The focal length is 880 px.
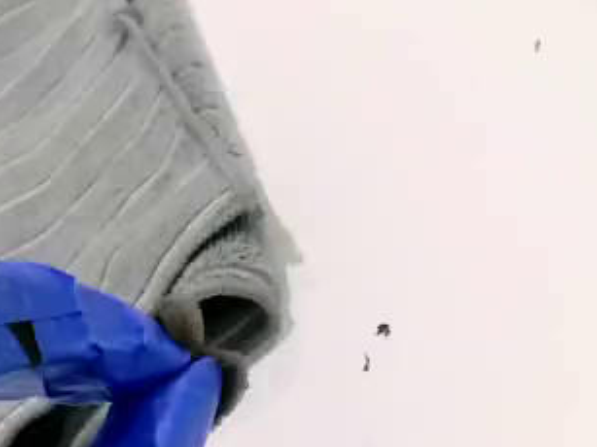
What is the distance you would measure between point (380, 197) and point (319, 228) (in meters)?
0.017

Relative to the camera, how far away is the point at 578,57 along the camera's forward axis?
0.197m

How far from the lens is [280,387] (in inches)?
7.98

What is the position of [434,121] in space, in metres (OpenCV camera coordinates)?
(0.032, -0.024, 0.212)

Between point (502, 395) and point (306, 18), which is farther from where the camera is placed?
point (306, 18)

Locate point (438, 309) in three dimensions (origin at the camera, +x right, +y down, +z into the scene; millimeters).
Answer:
(30, 19, 189)

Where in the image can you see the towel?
(96, 125)

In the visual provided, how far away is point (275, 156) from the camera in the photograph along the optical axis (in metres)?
0.237

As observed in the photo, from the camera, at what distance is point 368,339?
19.6 cm

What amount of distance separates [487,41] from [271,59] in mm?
68

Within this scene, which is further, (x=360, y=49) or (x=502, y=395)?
(x=360, y=49)

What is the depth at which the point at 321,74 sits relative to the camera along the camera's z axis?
0.792 ft

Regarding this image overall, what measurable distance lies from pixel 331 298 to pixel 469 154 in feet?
0.150

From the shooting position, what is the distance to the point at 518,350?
173 millimetres

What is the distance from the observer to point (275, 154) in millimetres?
238

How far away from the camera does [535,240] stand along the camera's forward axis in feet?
0.601
